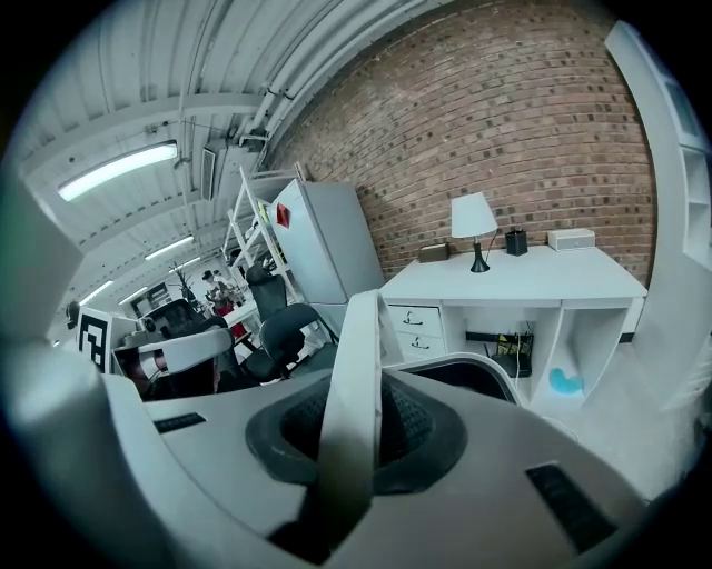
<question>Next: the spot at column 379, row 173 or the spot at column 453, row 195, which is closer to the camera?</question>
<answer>The spot at column 453, row 195</answer>
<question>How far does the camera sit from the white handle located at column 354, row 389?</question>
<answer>7.7 cm</answer>
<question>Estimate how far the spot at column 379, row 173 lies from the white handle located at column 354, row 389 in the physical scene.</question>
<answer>141.8 cm</answer>
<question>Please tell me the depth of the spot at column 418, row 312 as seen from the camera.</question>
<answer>82.6 cm</answer>
